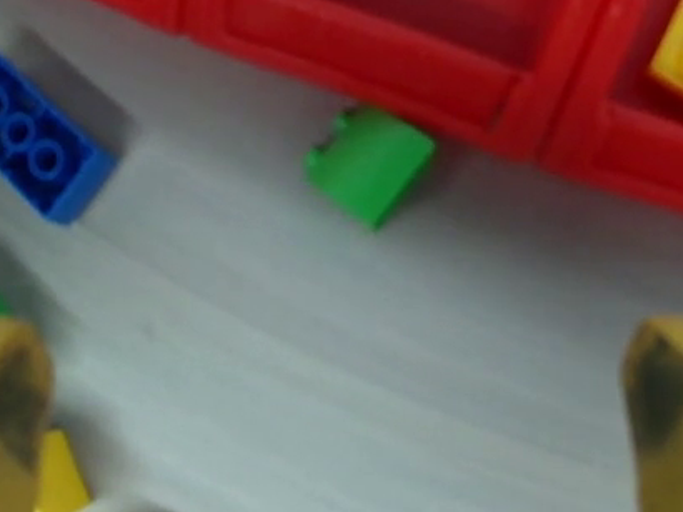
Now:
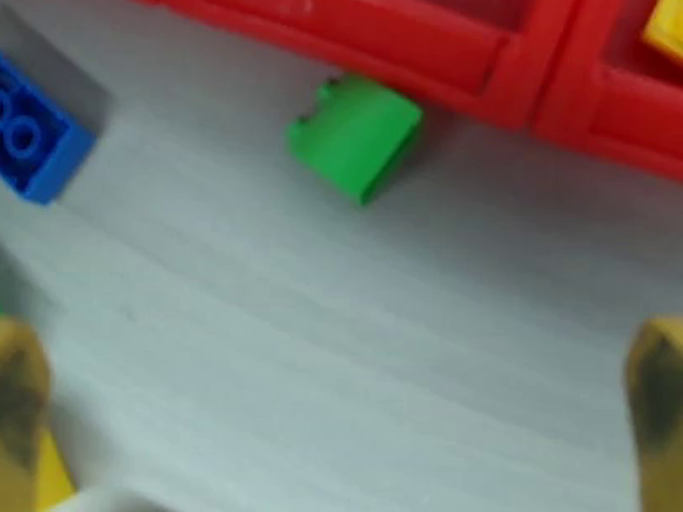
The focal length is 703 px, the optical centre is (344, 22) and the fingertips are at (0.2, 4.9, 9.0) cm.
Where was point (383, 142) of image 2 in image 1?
[396, 173]
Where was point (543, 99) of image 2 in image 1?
[551, 134]
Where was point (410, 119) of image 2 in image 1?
[423, 151]
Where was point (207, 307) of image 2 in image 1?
[224, 327]
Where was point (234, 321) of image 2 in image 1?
[249, 340]
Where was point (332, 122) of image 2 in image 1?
[348, 152]
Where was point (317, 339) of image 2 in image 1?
[329, 358]
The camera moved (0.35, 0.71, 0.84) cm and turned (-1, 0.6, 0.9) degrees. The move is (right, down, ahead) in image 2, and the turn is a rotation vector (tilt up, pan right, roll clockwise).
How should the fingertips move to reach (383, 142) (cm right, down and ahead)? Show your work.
Same point in image 1: (396, 173)
Lens distortion: small, but the shift is too small to rely on once the turn is undone
Depth ≈ 19.9 cm
Right of the camera = (x - centre x) · depth / focal length = (383 - 344) · 19.9 / 703 = 1.1 cm
Down from the camera = (y - centre y) · depth / focal length = (142 - 22) · 19.9 / 703 = 3.4 cm
Offset = (right, down, depth) - fingertips = (1.1, 3.4, 19.9) - (0.2, 4.9, 9.0) = (0.9, -1.5, 10.9) cm
Would closing now pinch that exact spot? no
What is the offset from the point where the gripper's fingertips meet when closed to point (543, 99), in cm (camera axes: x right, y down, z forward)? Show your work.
Same point in image 1: (551, 134)
Lens distortion: too large to triangulate
Depth ≈ 19.0 cm
Right of the camera ≈ 5.6 cm
Down from the camera ≈ 2.1 cm
Offset = (right, down, depth) - fingertips = (5.6, 2.1, 19.0) - (0.2, 4.9, 9.0) = (5.4, -2.8, 10.0) cm
Would closing now pinch that exact spot? no
